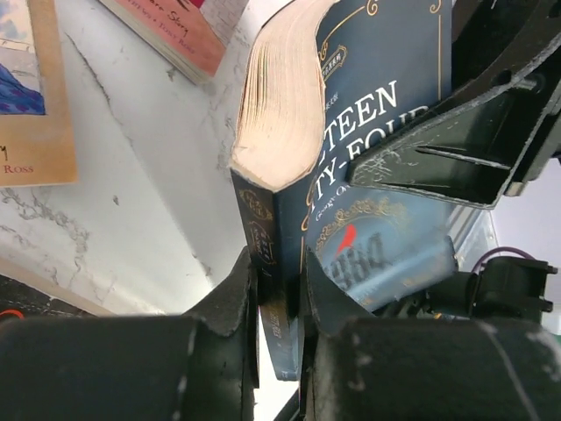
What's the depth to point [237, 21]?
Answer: 27.9 cm
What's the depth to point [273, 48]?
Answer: 11.0 cm
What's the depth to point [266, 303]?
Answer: 12.4 cm
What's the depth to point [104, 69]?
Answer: 22.4 cm
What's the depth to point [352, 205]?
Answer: 18.3 cm
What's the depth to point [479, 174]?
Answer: 18.3 cm
